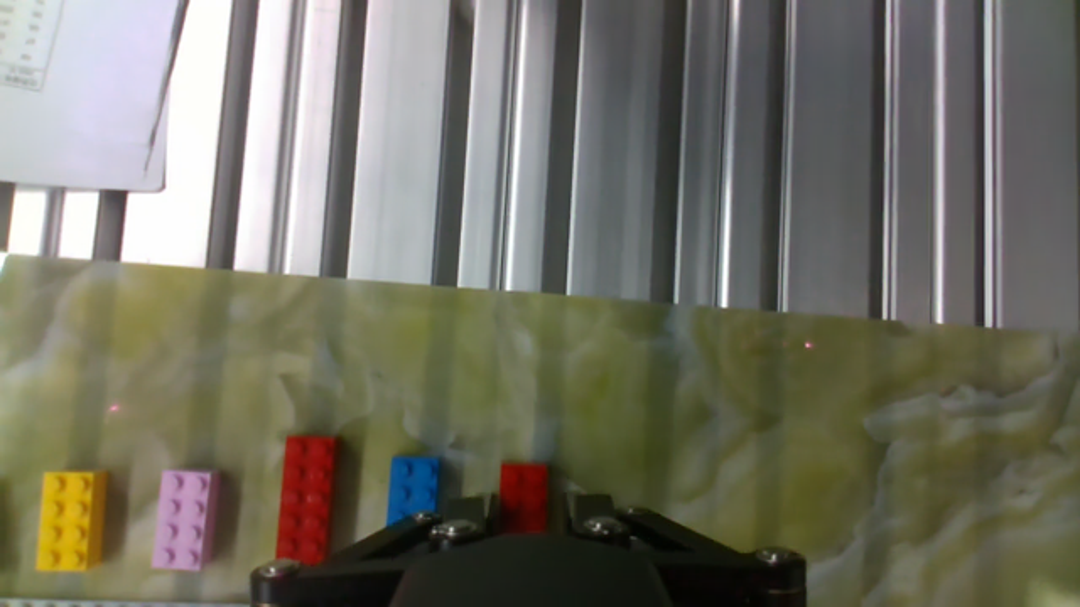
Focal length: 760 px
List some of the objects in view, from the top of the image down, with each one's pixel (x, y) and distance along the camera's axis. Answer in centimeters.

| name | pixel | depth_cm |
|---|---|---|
| white paper sheet | [83, 83] | 27.0 |
| blue lego brick | [414, 481] | 25.2 |
| pink lego brick | [188, 498] | 24.9 |
| yellow lego brick | [73, 503] | 24.6 |

